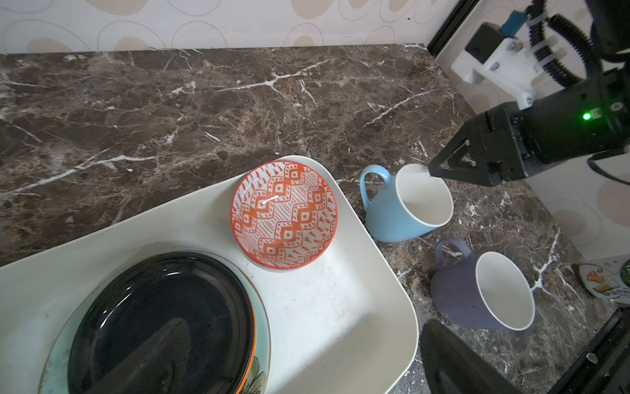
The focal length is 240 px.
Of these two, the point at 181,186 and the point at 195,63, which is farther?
the point at 195,63

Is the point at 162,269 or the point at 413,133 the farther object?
the point at 413,133

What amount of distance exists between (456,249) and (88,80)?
2.111 feet

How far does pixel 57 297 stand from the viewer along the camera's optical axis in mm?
232

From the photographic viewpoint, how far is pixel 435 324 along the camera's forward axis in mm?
90

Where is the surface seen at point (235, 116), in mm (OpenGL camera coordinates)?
(-136, 127, -397)

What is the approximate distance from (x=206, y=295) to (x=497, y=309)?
0.383 metres

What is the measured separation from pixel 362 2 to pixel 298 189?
1.526 ft

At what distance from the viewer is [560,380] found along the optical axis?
0.376m

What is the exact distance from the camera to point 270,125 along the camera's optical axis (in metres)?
0.411

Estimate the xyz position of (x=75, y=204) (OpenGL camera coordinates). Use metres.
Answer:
(-0.291, -0.008, -0.275)

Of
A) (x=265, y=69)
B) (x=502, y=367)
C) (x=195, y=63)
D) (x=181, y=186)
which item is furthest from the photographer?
(x=265, y=69)

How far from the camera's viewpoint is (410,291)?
1.189ft

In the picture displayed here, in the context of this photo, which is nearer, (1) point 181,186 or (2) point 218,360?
(2) point 218,360

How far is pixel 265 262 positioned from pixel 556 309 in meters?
0.523

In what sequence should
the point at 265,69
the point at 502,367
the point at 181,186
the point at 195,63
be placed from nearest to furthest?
the point at 181,186 < the point at 502,367 < the point at 195,63 < the point at 265,69

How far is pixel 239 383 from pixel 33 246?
0.872 feet

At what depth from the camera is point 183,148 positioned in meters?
0.345

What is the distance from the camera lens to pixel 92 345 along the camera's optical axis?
0.635 ft

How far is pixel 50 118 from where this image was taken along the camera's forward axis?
1.004 ft

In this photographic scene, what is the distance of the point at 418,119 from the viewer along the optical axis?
53.9cm

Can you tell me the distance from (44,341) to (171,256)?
14.1cm

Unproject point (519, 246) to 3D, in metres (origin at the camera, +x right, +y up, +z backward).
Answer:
(0.387, -0.087, -0.468)
